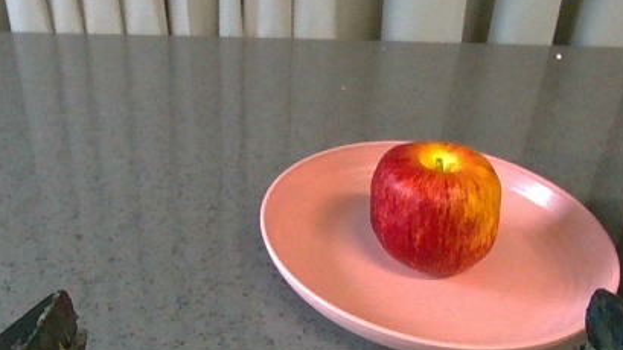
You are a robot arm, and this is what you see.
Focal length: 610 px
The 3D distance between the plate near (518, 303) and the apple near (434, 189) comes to 0.078 m.
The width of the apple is 0.067 m.
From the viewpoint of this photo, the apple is 0.306 m away.
